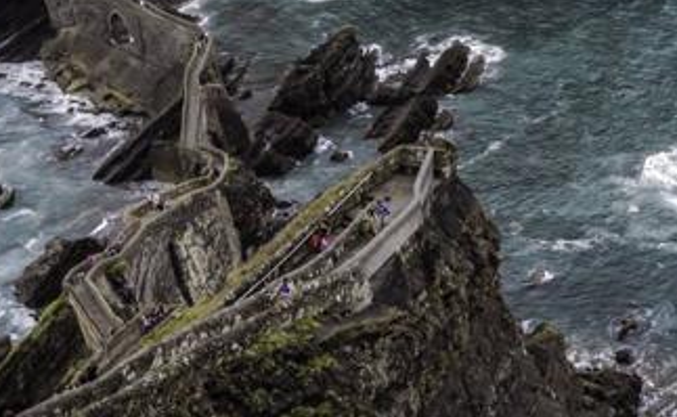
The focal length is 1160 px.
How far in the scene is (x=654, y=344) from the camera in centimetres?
4992

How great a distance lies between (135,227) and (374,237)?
12.3 metres

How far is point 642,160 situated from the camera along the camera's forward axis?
210 feet

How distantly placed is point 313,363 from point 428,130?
37376 millimetres

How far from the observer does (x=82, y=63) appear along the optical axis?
78949mm

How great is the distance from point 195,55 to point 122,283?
28297mm

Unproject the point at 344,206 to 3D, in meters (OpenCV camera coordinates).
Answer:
(0.22, -0.07, 39.69)

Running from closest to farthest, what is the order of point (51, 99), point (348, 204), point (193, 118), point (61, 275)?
point (348, 204), point (61, 275), point (193, 118), point (51, 99)

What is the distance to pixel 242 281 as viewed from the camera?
36.4 meters

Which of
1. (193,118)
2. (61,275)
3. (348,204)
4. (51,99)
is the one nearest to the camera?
(348,204)

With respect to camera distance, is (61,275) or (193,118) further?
(193,118)

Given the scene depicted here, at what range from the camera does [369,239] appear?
36.4 meters

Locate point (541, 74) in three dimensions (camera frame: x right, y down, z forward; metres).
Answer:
(13.32, -8.79, 75.43)

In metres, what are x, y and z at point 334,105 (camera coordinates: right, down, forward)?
(-0.25, -6.35, 71.73)

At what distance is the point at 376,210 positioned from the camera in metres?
37.8

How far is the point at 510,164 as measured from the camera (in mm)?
64962

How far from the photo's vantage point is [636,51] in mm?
77830

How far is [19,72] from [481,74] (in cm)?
3160

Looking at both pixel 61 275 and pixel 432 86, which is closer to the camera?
pixel 61 275

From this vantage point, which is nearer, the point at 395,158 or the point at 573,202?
the point at 395,158

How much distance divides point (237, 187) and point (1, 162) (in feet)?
74.0

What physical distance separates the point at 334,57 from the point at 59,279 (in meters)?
26.3

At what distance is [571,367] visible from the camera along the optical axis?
149 ft
